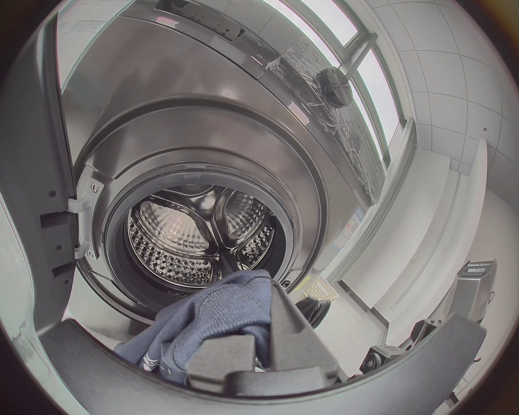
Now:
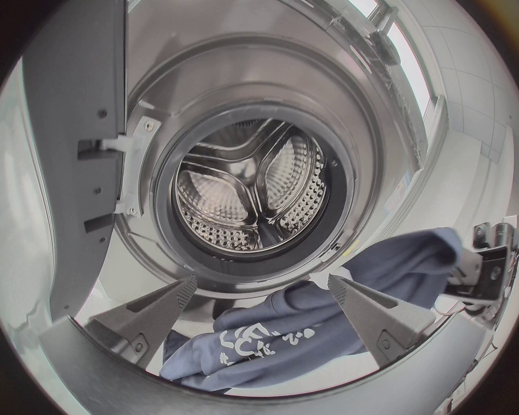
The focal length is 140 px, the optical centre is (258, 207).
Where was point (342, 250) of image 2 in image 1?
[293, 286]
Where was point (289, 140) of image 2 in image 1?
hidden
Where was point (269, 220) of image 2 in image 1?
[231, 249]
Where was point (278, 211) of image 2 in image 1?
[239, 241]
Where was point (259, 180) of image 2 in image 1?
[217, 213]
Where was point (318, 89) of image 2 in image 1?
[247, 148]
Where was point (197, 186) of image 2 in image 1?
[158, 215]
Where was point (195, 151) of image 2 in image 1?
hidden
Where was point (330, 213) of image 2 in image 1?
[276, 254]
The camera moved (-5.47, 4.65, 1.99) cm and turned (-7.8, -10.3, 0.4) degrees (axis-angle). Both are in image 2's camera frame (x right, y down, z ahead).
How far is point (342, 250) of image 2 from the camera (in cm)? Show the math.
Match in image 1: (293, 286)
Lens distortion: too large to triangulate
Depth ≈ 29.7 cm
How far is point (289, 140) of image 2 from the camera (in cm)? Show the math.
Match in image 1: hidden, so can't triangulate
Depth ≈ 43.4 cm
